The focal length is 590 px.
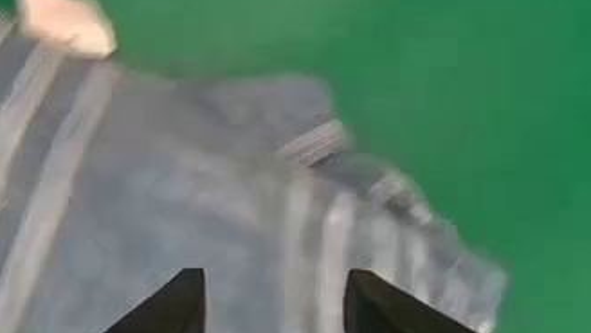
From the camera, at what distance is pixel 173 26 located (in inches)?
10.70

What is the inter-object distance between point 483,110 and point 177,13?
15.8cm

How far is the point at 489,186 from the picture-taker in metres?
0.299

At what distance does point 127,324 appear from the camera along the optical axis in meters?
0.077

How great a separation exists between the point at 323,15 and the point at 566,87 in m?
0.132

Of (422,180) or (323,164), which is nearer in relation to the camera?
(323,164)

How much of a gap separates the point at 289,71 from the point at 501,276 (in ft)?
0.456

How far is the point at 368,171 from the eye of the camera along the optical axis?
23.5cm

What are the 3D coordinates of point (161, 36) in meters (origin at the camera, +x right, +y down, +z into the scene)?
(-0.063, -0.060, 0.269)

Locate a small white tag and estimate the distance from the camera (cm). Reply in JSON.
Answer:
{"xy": [63, 17], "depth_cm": 25.2}

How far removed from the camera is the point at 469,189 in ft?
0.970

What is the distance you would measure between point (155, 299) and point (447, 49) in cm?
25.7

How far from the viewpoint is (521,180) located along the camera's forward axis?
0.305m

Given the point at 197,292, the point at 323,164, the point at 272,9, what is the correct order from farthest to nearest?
the point at 272,9, the point at 323,164, the point at 197,292

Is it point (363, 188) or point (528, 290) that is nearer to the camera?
point (363, 188)

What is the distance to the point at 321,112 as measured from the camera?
0.234m

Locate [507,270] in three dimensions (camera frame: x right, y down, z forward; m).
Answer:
(0.098, 0.050, 0.291)

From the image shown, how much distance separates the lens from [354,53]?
0.971 ft
